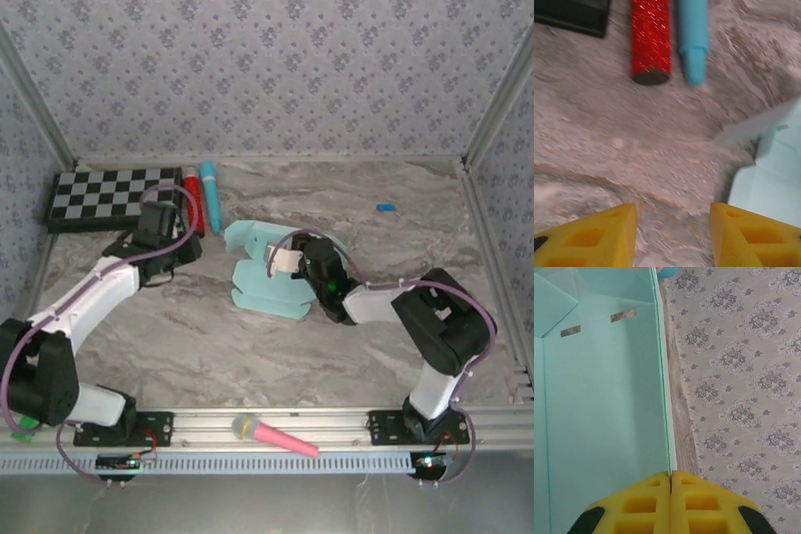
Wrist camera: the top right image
What's the 3D distance the red cylinder at pixel (650, 38) to the turquoise marker at pixel (694, 38)? Use mm.
49 millimeters

Can you see whether the box at pixel (793, 167) or the red cylinder at pixel (650, 38) is farther from the camera?
the box

between point (763, 27) and the turquoise marker at pixel (694, 38) which is further from camera
point (763, 27)

So how far is the box at pixel (793, 167) from point (578, 42)? Use mm.
288 millimeters

How far does point (584, 47) sit from point (691, 170)? Use mm.
167 millimeters

what is distance between point (763, 27) and point (784, 45)
Use mm.
40 millimeters

